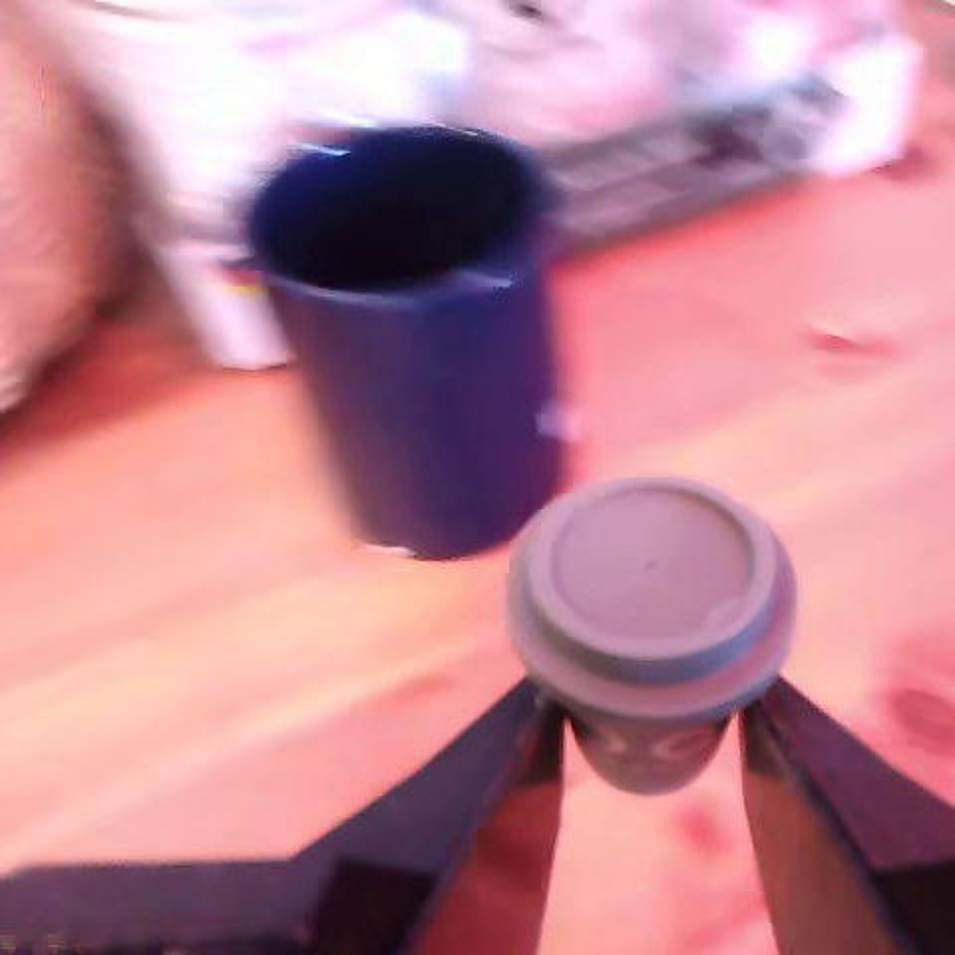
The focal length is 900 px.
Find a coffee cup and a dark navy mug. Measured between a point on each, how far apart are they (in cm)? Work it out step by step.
Coffee cup: at (651, 591), depth ≈ 10.6 cm
Dark navy mug: at (398, 239), depth ≈ 27.2 cm
Gap across the image ≈ 10.8 cm
Depth gap = 27.2 - 10.6 = 16.6 cm
Total distance = √(gap across the image² + depth gap²) = √(10.8² + 16.6²) = 19.8 cm
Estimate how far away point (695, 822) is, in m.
0.217
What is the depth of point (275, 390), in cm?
32.0
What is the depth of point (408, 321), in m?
0.204
